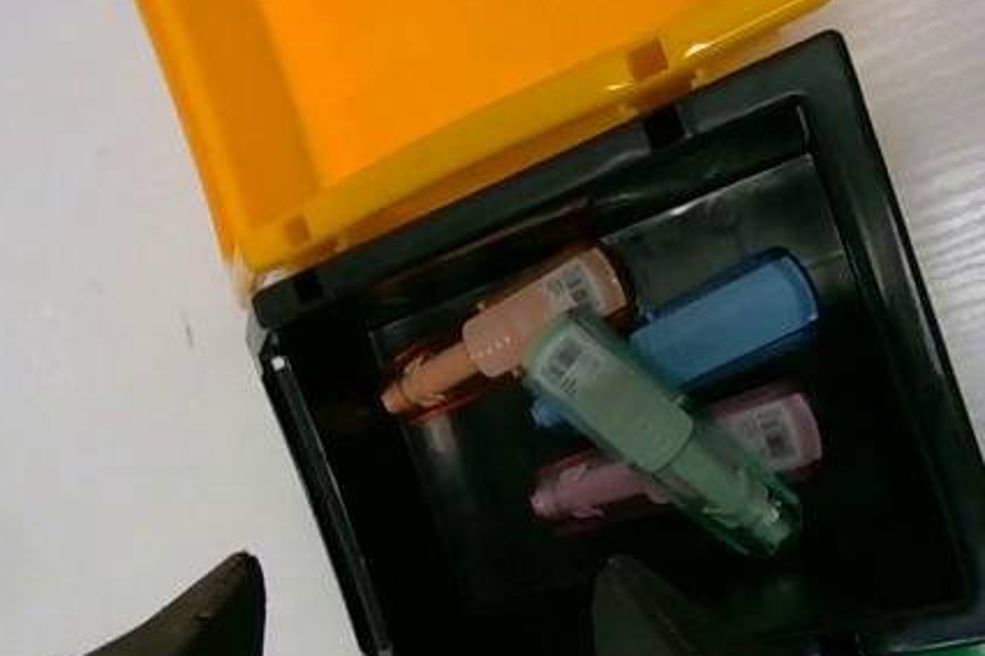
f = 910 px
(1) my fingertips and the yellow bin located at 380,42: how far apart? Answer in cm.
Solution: 19 centimetres
